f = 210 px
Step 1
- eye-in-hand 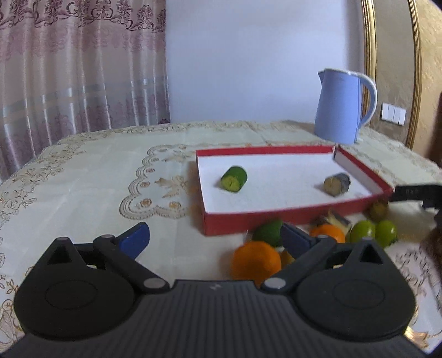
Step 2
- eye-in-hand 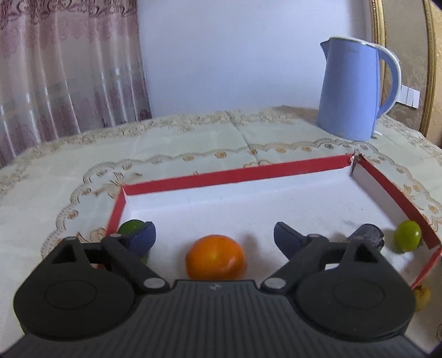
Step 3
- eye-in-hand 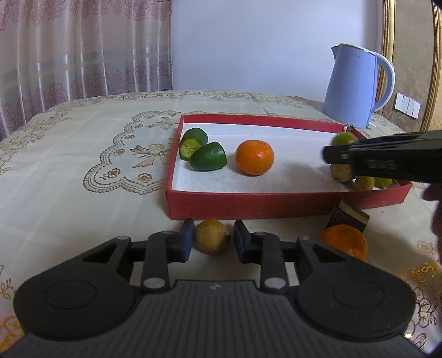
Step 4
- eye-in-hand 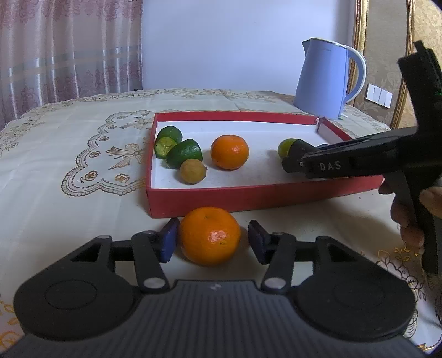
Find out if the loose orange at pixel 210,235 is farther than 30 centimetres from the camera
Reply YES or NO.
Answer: NO.
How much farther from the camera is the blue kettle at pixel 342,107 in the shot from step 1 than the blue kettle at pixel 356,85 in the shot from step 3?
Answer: 9.1 centimetres.
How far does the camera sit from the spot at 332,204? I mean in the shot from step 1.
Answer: 22.5 centimetres.
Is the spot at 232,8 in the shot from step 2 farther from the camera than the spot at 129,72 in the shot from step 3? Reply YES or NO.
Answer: NO.
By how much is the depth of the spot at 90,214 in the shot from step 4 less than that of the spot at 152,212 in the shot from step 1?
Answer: 9.9 centimetres.
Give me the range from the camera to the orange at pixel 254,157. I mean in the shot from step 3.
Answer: 22.1 centimetres.
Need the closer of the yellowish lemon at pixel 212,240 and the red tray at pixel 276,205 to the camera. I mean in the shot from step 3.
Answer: The yellowish lemon.
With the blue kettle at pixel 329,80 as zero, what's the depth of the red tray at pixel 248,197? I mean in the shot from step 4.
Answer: -28.5 centimetres.
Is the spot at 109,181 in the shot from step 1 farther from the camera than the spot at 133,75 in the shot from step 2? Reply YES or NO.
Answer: NO.
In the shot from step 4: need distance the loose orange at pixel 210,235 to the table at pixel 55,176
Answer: 22.1 centimetres.
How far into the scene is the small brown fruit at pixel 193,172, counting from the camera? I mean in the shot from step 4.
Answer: 20.5 centimetres.
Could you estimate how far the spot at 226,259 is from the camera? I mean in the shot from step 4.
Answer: 12.4 centimetres.
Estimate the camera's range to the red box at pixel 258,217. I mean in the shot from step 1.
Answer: 21.9 centimetres.
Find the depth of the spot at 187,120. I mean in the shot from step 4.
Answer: 31.4 centimetres.
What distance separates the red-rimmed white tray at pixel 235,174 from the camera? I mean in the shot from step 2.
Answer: 23.2 centimetres.
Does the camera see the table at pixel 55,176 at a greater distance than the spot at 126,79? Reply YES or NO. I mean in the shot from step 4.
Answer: NO.
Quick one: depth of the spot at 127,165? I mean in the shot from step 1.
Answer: 39.5 centimetres.
